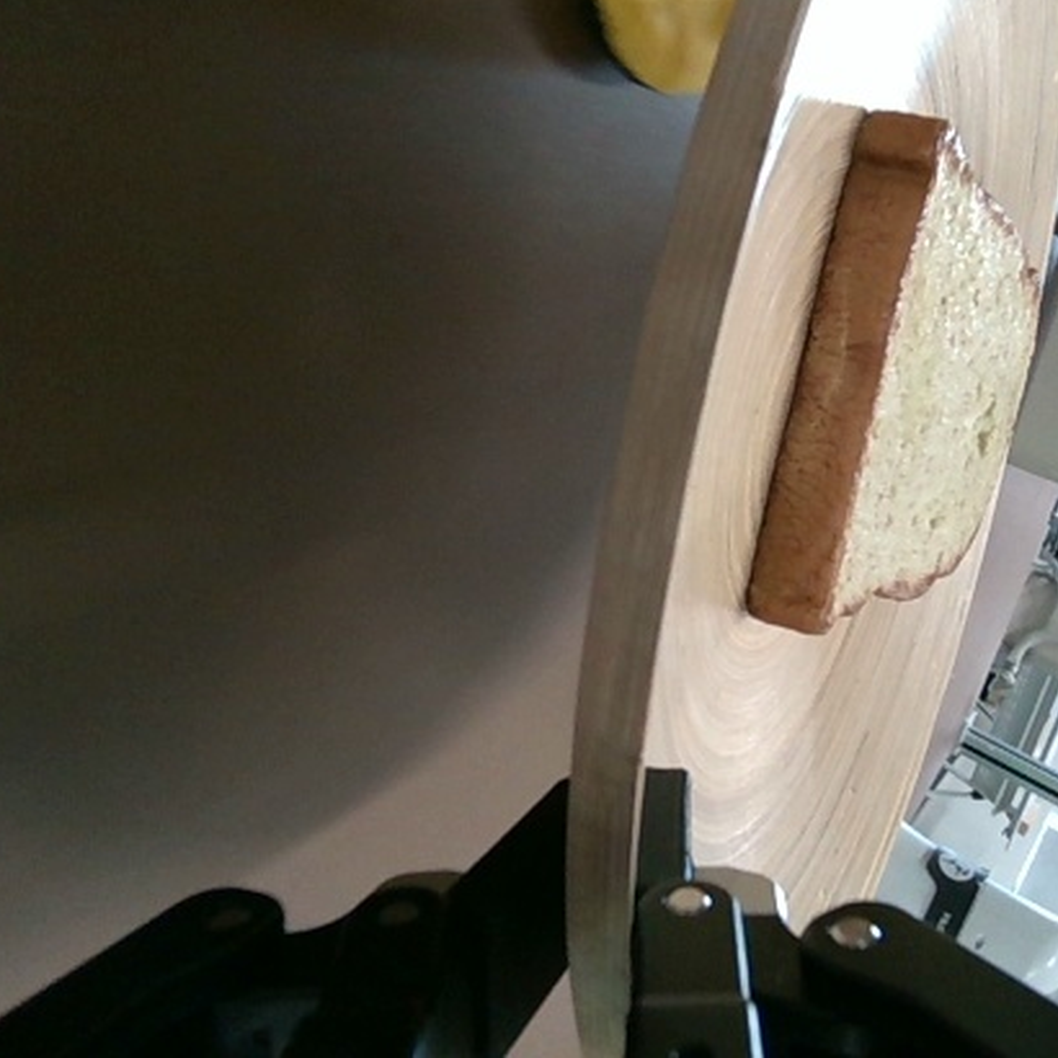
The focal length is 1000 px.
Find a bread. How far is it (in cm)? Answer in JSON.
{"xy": [912, 375], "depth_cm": 19.6}
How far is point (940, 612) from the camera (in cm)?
32.6
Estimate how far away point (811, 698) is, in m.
0.25
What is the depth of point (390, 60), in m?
0.22
